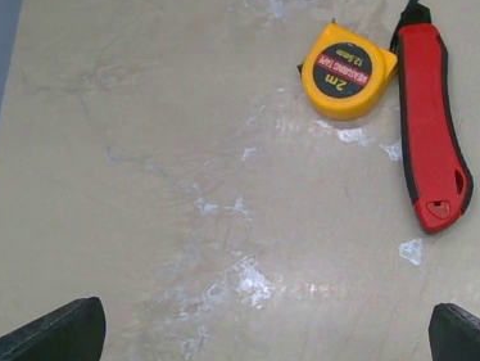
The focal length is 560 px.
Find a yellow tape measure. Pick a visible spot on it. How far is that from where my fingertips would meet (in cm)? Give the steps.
Where the fingertips would meet: pixel (265, 313), depth ≈ 14.8 cm
Yellow tape measure: pixel (348, 70), depth ≈ 37.2 cm
Ahead = object depth − fingertip depth = 37.2 − 14.8 = 22.4 cm
Right of the fingertips ≈ 4.4 cm
Down from the fingertips ≈ -12.6 cm
Distance = √(ahead² + right² + down²) = √(22.4² + 4.4² + (-12.6)²) = 26.1 cm
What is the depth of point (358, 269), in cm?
37.0
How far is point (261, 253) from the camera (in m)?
0.386
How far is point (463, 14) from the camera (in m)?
0.383
